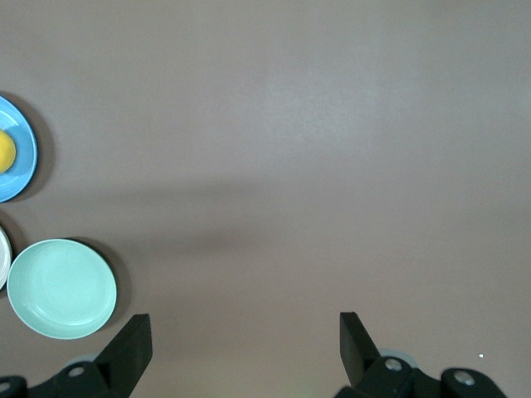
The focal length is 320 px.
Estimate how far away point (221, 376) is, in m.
0.656
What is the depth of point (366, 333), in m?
0.127
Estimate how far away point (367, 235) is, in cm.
60.4
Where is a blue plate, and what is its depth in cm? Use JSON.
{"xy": [21, 162], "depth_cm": 56.1}
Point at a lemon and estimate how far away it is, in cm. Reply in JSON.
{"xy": [4, 151], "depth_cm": 52.8}
